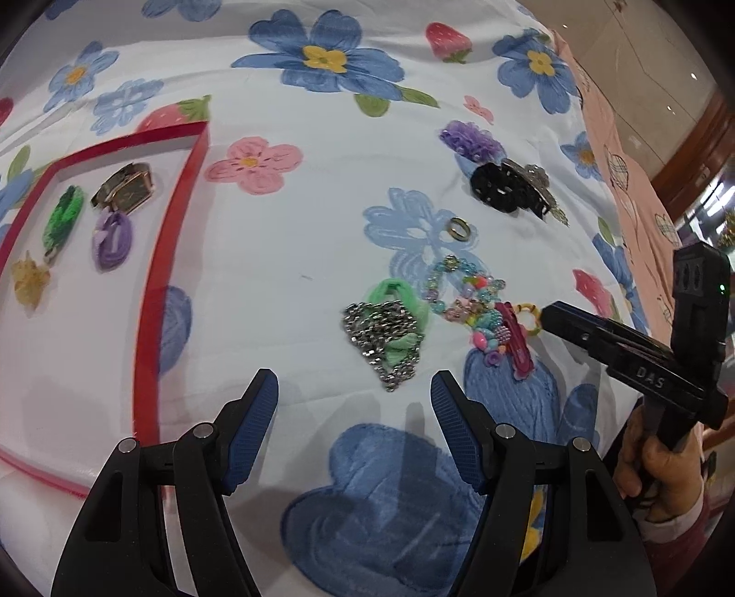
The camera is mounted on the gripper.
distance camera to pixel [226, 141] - 21.9 centimetres
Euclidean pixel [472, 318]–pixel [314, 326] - 10.7 centimetres
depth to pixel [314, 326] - 15.6 centimetres
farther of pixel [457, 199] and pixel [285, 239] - pixel [457, 199]
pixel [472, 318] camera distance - 18.4 centimetres
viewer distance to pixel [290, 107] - 25.5 centimetres
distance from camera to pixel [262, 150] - 22.1 centimetres
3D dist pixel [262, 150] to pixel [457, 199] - 19.0 centimetres
